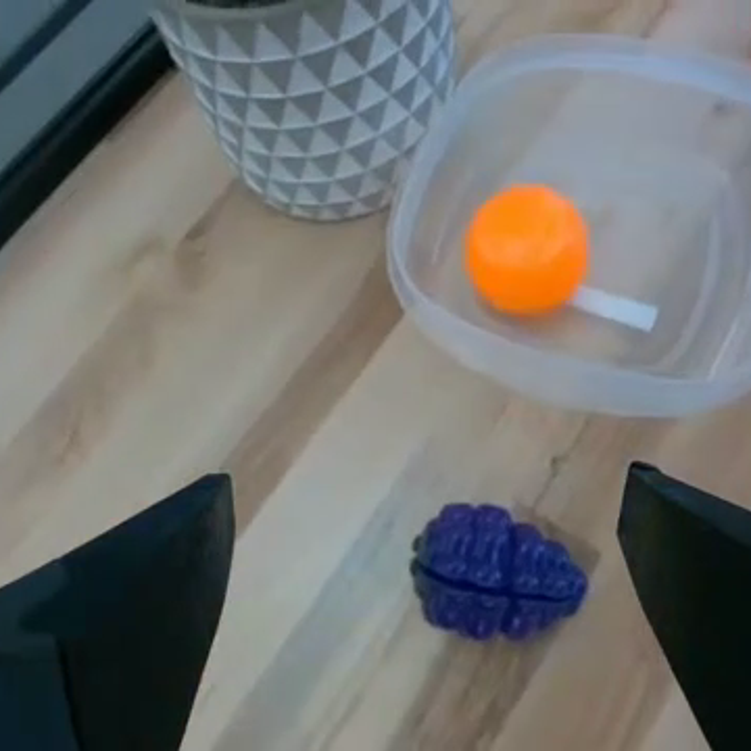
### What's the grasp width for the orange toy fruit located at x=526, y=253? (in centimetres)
The orange toy fruit located at x=526, y=253 measures 5.0 centimetres across.

